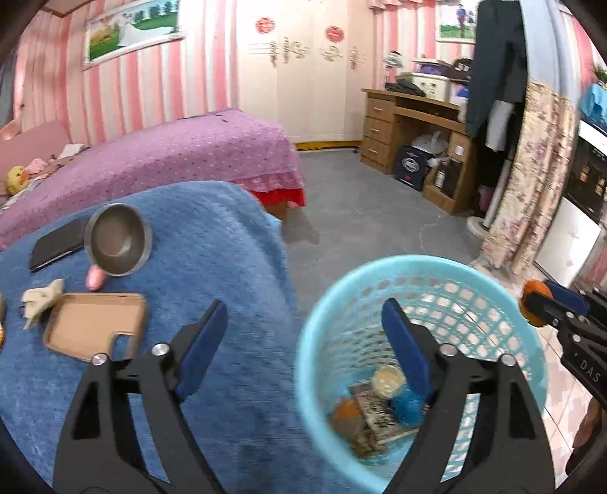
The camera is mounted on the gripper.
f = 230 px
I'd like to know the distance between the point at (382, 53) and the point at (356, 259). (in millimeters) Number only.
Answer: 2541
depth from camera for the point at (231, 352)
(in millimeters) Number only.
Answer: 153
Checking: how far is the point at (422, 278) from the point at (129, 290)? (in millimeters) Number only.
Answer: 321
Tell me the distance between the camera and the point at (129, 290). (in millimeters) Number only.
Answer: 186
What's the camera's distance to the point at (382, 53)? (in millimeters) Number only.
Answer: 1940
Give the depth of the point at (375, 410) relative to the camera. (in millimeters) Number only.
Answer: 271
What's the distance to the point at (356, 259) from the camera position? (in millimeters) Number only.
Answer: 1003
